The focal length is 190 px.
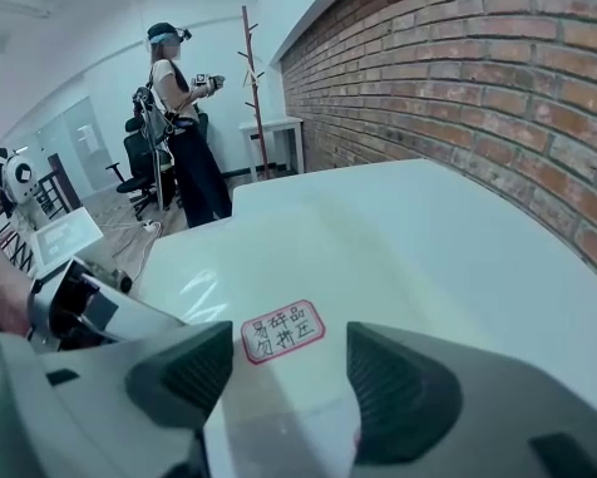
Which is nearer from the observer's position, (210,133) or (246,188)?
(246,188)

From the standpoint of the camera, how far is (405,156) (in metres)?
0.61

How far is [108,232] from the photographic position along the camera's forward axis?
163.3 centimetres

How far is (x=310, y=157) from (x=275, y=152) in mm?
1016

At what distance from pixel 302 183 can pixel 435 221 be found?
0.28m

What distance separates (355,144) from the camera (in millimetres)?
914

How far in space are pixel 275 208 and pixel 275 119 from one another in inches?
71.68

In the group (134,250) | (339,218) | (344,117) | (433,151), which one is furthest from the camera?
(134,250)

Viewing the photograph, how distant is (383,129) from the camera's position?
26.85 inches

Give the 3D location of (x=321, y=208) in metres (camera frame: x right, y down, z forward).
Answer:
(0.042, -0.054, 0.334)

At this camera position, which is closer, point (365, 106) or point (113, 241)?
point (365, 106)

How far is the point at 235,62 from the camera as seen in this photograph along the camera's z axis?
1.69 meters

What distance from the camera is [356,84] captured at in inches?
28.56

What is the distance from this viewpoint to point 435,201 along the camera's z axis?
33.7cm

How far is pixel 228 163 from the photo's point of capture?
242.8cm

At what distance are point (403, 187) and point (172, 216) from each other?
212.1 cm

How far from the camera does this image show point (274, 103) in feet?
6.78

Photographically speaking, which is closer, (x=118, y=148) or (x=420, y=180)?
(x=420, y=180)

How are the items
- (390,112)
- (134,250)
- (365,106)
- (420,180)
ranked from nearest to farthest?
(420,180) → (390,112) → (365,106) → (134,250)

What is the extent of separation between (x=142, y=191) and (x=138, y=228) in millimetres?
608

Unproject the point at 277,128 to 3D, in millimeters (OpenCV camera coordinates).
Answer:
(-180, -1021, 1576)

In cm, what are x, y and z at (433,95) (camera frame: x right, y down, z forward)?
(40.9, -41.4, 41.2)
